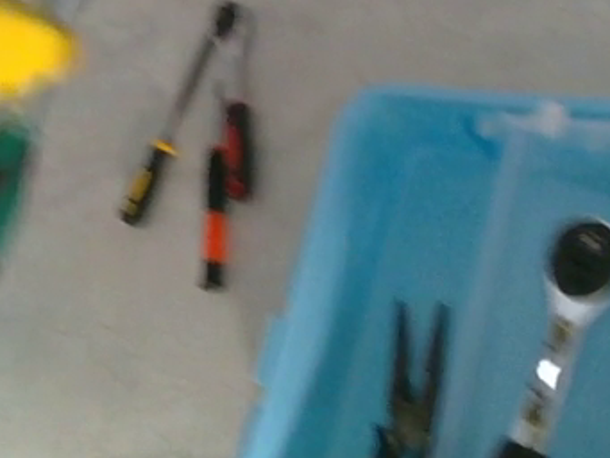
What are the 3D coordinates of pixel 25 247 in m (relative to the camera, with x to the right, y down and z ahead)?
(-0.217, 0.014, 0.547)

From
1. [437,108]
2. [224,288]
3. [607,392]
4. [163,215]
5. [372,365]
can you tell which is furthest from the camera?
[163,215]

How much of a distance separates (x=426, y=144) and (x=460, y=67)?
2.12 inches

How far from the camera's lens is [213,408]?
424mm

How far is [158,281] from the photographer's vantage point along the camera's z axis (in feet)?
1.54

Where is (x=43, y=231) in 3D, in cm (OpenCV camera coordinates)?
(-20.1, 0.2, 54.0)

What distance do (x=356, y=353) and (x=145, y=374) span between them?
152 millimetres

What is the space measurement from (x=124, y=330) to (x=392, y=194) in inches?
8.21

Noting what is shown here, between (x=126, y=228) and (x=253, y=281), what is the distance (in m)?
0.12

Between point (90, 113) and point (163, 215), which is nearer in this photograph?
point (163, 215)

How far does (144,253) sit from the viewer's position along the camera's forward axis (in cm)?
48.2

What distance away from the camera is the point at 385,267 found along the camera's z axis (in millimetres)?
384

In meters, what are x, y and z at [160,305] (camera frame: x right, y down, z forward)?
(-0.094, 0.049, 0.464)

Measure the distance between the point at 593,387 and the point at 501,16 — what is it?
0.22m

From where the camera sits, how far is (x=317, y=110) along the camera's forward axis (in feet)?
1.43

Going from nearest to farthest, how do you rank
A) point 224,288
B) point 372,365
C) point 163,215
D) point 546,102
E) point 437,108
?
point 546,102
point 437,108
point 372,365
point 224,288
point 163,215

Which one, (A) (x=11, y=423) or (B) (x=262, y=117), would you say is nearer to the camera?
(B) (x=262, y=117)

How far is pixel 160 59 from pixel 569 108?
1.094ft

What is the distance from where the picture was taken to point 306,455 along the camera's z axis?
0.36 meters

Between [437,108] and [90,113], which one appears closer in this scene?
[437,108]

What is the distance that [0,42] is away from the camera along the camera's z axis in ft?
0.74

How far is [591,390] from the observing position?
0.25 metres

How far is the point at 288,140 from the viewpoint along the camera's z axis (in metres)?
0.44
